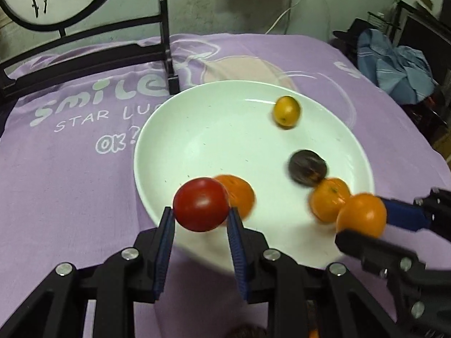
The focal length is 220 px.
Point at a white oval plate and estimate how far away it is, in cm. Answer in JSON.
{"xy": [216, 128], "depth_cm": 26.6}
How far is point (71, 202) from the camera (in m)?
0.198
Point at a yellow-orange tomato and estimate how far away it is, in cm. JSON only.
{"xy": [330, 195], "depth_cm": 17.0}
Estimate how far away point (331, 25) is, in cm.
92.0
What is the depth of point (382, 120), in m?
0.281
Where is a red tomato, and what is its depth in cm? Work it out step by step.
Pixel: (200, 201)
Endpoints: (173, 209), (228, 200)
Apparent size = √((228 - 173)² + (209 - 200)²) = 56 px
Actual size ≈ 2.9 cm
Distance from the camera = focal length · actual size / apparent size = 220 · 2.9 / 56 = 11.4 cm
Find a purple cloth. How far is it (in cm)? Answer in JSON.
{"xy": [46, 195], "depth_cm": 20.1}
